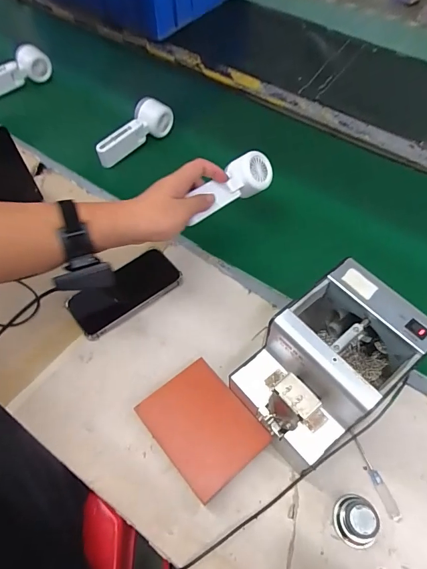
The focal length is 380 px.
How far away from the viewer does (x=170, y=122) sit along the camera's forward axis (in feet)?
2.564

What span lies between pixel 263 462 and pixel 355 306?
21.3 centimetres

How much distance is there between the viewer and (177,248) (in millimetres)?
605

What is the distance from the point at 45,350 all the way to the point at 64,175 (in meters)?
0.359

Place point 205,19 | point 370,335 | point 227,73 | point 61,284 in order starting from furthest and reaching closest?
point 205,19
point 227,73
point 61,284
point 370,335

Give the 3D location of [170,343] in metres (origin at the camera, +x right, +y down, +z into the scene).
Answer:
(-0.061, 0.084, 0.530)

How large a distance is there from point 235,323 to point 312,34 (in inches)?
33.71

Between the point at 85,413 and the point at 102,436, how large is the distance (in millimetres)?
37

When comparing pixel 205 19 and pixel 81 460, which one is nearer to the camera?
pixel 81 460

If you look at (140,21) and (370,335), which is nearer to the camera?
(370,335)

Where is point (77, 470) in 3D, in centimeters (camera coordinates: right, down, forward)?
(-15.8, 21.7, 43.0)

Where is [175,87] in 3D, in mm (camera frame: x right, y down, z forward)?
(-91, -466, 929)

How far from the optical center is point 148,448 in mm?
449

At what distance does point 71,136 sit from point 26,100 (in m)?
0.161

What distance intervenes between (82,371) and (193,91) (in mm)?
701

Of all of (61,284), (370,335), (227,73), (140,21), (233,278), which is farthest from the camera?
(140,21)

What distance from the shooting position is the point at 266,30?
987 mm

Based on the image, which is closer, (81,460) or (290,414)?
(290,414)

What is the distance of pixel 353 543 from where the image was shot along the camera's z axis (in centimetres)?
38.9

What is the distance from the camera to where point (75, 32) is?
1.111 meters

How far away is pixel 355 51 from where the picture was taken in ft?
3.173

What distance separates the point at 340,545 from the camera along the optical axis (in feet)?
1.280

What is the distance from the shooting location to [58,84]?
0.970m
